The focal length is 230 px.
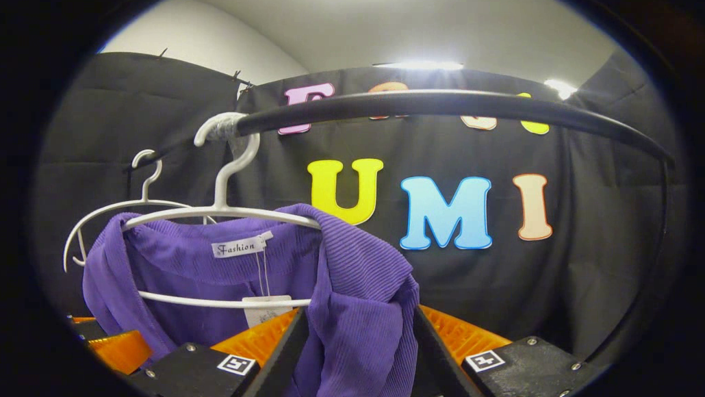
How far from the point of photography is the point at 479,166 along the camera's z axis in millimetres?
791

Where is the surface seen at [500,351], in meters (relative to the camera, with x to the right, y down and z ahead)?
(0.063, 0.073, 0.055)

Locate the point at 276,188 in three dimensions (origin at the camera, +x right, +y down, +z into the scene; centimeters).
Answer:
(-35.8, -5.6, 99.2)

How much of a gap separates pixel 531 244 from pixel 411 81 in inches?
40.37

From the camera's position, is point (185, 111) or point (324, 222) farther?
point (185, 111)

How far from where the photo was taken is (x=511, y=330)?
2.032 ft

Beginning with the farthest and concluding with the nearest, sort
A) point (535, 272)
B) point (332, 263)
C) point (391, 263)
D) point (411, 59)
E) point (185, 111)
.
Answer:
point (411, 59) > point (185, 111) > point (535, 272) > point (391, 263) > point (332, 263)

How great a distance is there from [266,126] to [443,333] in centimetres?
20.0

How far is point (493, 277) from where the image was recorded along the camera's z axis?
68.2 cm

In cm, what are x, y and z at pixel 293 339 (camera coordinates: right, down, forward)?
(-3.8, 9.9, 10.7)

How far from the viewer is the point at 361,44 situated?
2.09 meters

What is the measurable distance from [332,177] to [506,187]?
742 mm

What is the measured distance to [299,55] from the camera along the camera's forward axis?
7.369ft

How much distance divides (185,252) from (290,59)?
2.90m

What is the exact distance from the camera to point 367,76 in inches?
39.68

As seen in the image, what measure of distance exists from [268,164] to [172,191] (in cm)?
51.7

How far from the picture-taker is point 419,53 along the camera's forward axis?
2168mm

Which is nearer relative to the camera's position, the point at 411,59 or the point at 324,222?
the point at 324,222

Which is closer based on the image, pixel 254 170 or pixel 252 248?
pixel 252 248

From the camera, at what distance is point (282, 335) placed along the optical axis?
4.08 inches

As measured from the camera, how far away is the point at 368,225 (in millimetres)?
870

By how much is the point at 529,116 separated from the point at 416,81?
106.7 centimetres

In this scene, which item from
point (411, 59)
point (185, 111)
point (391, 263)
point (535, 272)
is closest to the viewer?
point (391, 263)
